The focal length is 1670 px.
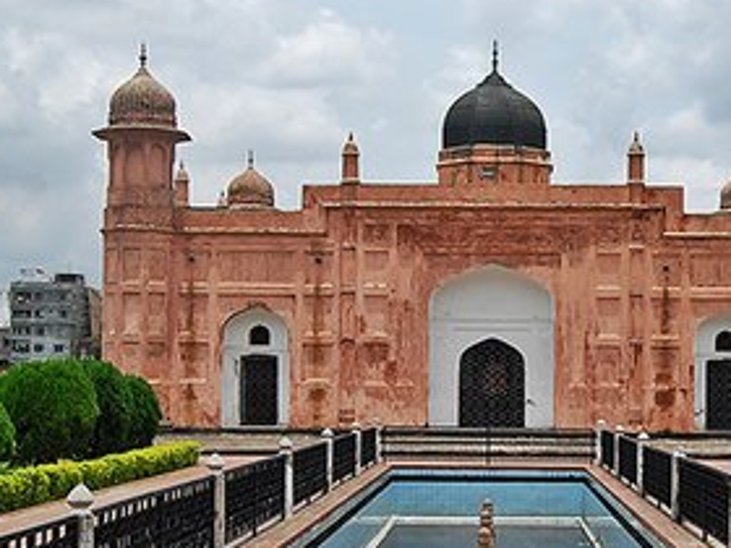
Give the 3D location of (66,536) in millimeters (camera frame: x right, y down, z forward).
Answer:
(-1423, 1254, 8020)

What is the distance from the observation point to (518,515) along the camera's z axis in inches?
789

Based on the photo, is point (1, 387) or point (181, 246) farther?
point (181, 246)

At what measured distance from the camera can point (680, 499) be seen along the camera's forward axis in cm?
1471

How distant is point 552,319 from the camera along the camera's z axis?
3460 centimetres

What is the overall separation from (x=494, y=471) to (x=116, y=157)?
51.4 feet

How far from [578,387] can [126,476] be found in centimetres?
1474

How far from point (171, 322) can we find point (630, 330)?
30.6 feet

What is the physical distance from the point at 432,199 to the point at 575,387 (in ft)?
15.8

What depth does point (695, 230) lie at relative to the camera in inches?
1337

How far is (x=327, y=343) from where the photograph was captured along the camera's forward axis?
3392 cm

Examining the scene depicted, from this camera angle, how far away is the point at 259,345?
115ft

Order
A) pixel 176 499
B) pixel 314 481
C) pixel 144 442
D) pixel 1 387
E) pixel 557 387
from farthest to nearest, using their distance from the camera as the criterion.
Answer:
pixel 557 387, pixel 144 442, pixel 1 387, pixel 314 481, pixel 176 499

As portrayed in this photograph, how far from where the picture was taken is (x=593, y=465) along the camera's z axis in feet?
79.2

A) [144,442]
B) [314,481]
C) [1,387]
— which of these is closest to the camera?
[314,481]

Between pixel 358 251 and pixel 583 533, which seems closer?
pixel 583 533

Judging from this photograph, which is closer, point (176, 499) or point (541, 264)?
point (176, 499)

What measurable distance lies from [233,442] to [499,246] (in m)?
7.11

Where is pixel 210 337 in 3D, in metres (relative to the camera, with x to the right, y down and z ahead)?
(-3.16, 1.32, 34.35)

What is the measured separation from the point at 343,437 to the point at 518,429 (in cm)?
1232

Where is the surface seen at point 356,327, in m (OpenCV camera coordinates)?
(-0.17, 1.09, 33.71)

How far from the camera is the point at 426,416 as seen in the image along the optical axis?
3380 centimetres

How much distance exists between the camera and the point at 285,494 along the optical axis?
1507 centimetres
